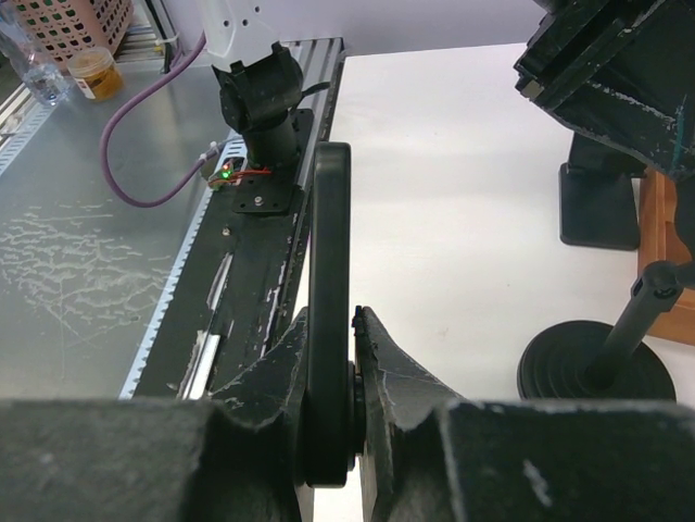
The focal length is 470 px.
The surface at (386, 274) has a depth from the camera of 471 millimeters.
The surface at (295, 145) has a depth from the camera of 579 millimeters.
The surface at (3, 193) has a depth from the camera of 646 millimeters.
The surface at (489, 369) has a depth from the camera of 394 millimeters.
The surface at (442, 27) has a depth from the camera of 753 millimeters.
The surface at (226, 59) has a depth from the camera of 460 millimeters.
